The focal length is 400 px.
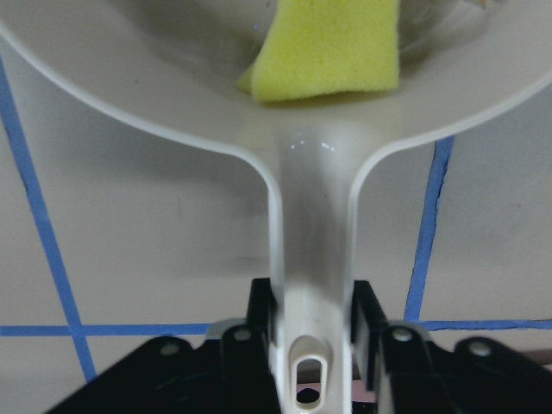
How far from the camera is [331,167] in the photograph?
0.14 meters

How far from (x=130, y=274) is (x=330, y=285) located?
0.16 meters

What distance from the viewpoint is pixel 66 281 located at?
0.820 feet

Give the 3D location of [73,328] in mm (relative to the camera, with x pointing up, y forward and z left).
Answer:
(-82, 267, 138)

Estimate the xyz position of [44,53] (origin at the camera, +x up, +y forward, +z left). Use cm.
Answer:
(4.0, 10.4, 6.2)

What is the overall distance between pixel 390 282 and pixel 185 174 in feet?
0.48

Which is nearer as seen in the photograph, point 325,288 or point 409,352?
point 409,352

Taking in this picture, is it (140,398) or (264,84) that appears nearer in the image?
(140,398)

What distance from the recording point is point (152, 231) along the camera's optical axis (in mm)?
238

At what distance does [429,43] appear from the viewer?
161 mm

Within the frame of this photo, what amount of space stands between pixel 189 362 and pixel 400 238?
18.5 cm

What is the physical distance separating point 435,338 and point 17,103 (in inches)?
11.56

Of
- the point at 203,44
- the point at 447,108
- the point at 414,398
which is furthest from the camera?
the point at 203,44

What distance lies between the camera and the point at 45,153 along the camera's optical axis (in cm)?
21.7

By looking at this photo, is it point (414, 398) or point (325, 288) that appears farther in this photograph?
point (325, 288)

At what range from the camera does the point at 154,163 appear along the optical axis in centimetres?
22.3

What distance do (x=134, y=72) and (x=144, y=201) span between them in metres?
0.11

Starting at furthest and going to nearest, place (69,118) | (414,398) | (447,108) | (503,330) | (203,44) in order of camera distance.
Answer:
(503,330), (69,118), (203,44), (447,108), (414,398)

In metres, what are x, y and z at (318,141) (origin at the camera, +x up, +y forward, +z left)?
(0.023, 0.143, -0.014)

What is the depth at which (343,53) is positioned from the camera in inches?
5.49

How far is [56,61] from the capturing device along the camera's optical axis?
4.16 inches

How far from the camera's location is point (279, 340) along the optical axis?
136mm
